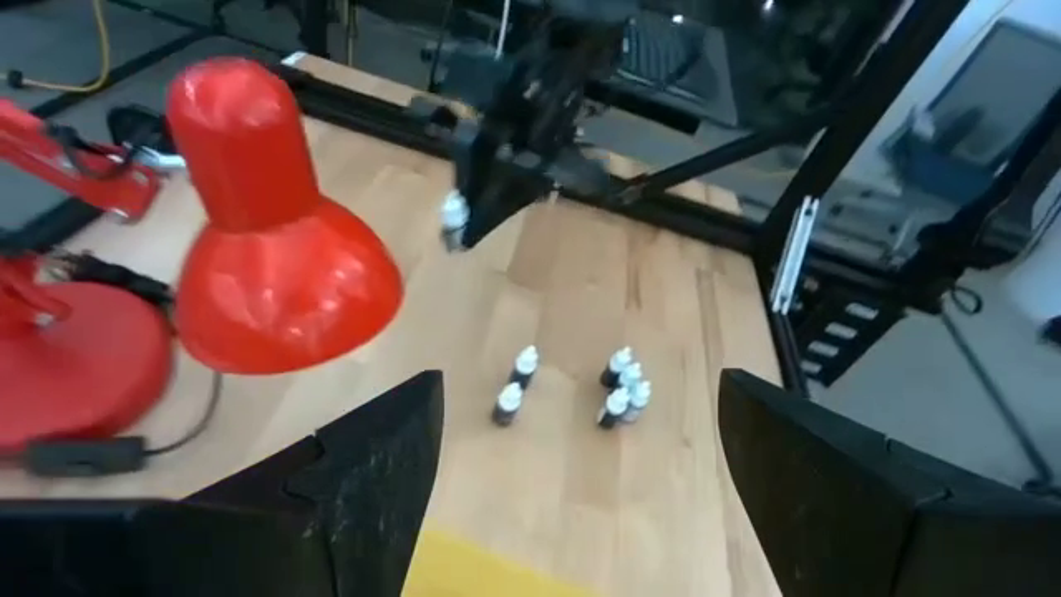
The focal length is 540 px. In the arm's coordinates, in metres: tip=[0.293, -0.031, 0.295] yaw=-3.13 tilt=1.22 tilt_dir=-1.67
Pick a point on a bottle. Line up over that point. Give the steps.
Bottle: pixel (451, 216)
Where the gripper would land: below the picture
Offset right in the picture ≈ -0.035 m
Offset up in the picture ≈ 0.290 m
Picture right, in the arm's axes = (cos(yaw), sin(yaw)) = (cos(-3.13), sin(-3.13)) = (-1.000, -0.012)
Picture up, in the arm's axes = (-sin(yaw), cos(yaw)) = (0.012, -1.000)
Move = offset right · picture right + offset up · picture up = -0.035 · (-1.000, -0.012) + 0.290 · (0.012, -1.000) = (0.038, -0.290) m
Goal = tip + move = (0.293, -0.031) + (0.038, -0.290) = (0.331, -0.321) m
Distance to move = √(0.038² + (-0.290)²) = 0.292 m
Lined up before the move (within 0.02 m)? 0.292 ≥ 0.02, so no
